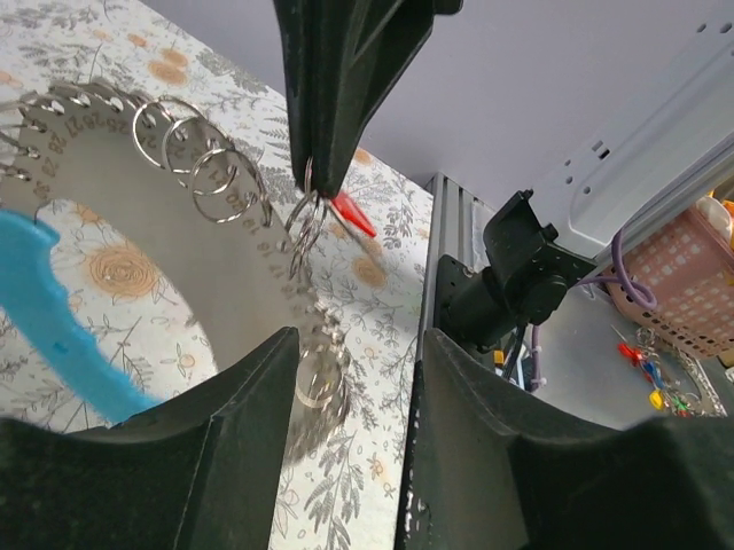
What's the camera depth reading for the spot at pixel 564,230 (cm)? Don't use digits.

thirty-three centimetres

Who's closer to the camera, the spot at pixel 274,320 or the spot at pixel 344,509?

the spot at pixel 274,320

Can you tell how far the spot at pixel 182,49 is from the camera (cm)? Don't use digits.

fifty-two centimetres

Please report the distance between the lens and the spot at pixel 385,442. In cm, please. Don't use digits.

thirty-three centimetres

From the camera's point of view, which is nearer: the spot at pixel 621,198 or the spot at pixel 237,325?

the spot at pixel 237,325

